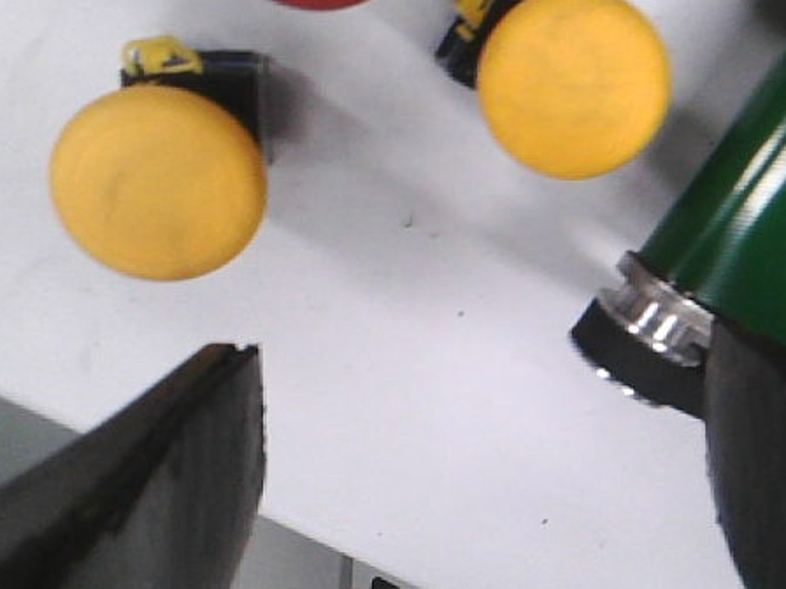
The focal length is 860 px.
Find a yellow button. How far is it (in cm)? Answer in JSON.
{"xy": [157, 170], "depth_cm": 15.9}
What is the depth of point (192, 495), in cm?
9.1
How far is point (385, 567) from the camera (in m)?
0.28
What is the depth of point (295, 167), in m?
0.24
